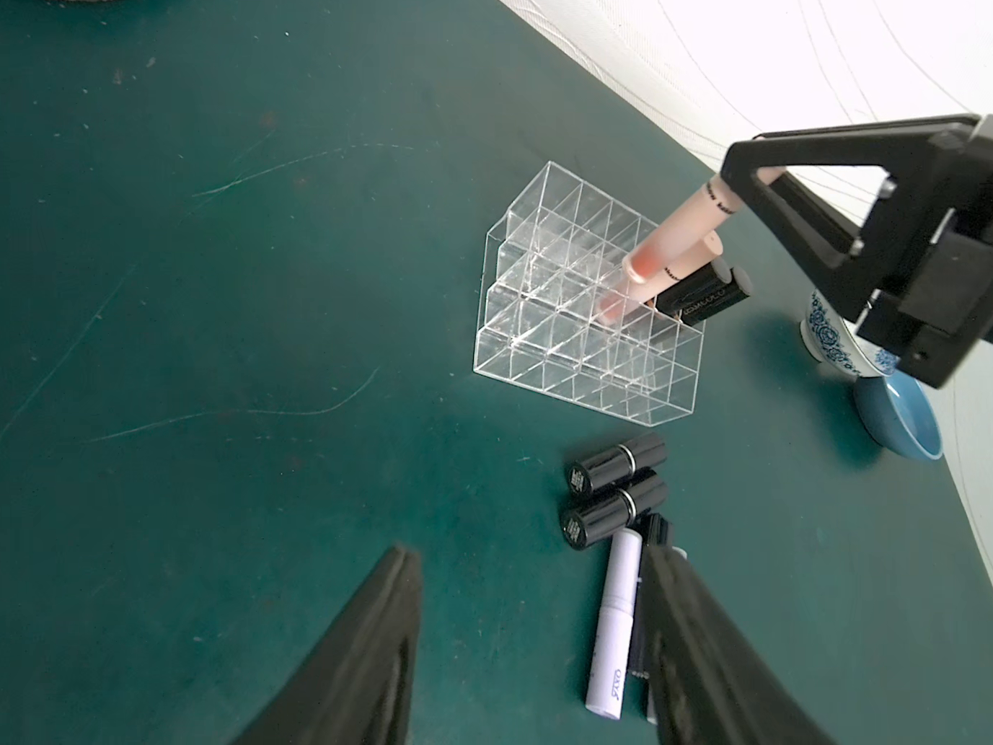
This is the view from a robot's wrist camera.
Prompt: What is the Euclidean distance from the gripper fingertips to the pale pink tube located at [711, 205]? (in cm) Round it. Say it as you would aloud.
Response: Seventeen centimetres

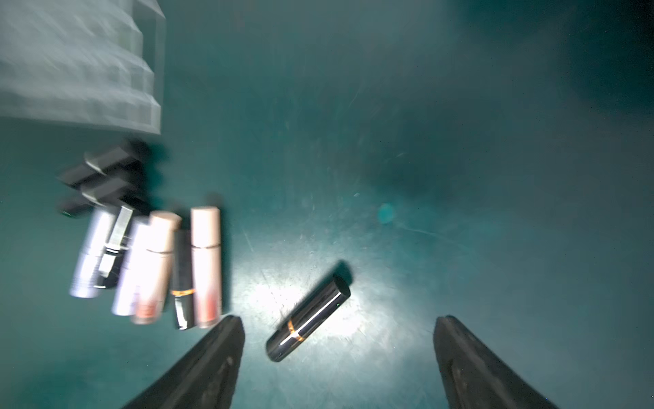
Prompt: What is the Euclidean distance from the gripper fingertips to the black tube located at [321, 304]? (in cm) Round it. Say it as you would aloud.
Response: Nine centimetres

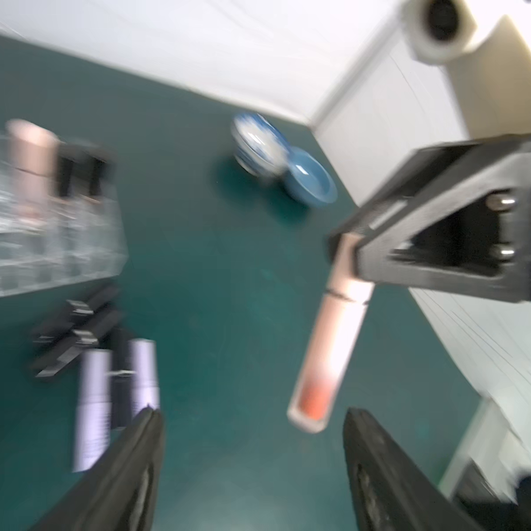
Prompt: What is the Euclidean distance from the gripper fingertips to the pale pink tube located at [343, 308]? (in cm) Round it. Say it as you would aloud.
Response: Six centimetres

